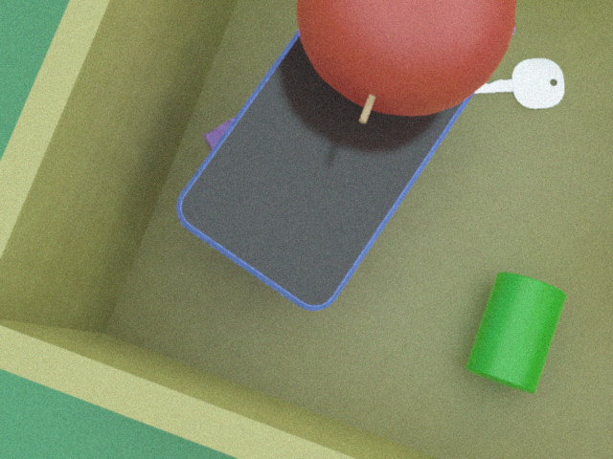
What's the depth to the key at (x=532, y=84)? 0.432 m.
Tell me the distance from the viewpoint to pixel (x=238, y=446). 0.245 m.
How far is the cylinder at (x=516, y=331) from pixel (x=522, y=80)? 0.129 m.
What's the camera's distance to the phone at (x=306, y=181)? 0.346 m.
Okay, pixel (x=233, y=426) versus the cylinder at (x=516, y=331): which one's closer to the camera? Pixel (x=233, y=426).
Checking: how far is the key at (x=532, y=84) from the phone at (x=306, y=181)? 0.151 m.
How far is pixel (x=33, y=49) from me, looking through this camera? 0.441 m.
